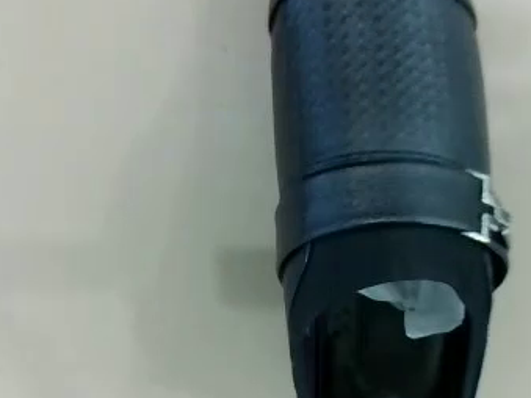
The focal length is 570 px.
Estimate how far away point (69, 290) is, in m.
0.28
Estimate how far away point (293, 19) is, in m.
0.20
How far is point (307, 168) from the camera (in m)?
0.18
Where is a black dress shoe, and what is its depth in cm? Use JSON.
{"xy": [392, 224], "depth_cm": 16.7}
